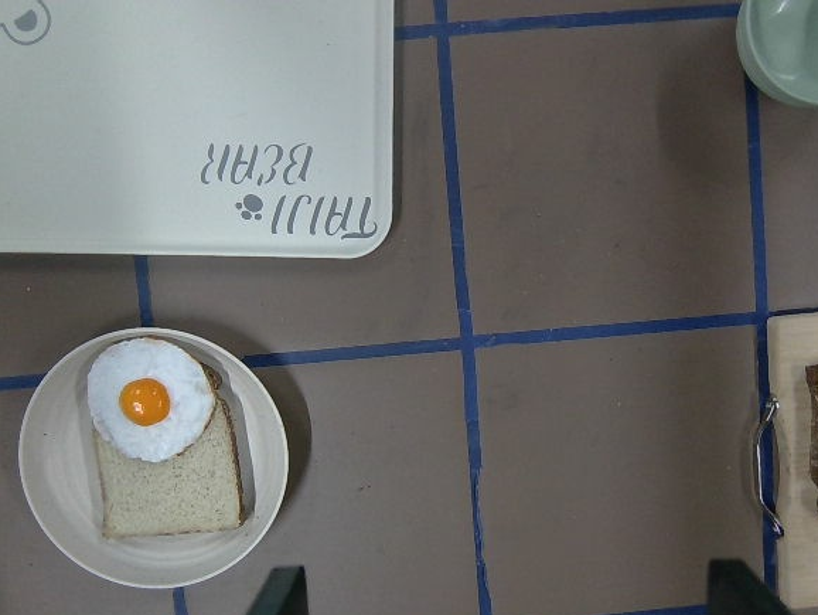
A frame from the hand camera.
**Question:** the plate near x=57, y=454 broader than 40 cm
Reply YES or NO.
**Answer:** NO

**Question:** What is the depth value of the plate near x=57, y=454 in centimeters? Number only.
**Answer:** 50.3

